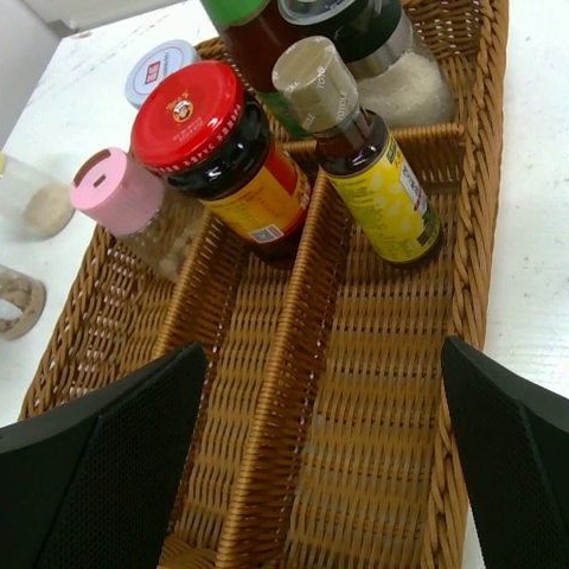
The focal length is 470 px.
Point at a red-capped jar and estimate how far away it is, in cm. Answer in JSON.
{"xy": [202, 133], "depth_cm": 22.0}
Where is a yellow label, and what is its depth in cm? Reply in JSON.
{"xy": [387, 200], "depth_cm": 23.5}
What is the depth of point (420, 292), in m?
0.293
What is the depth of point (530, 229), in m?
0.287
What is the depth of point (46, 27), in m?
0.732
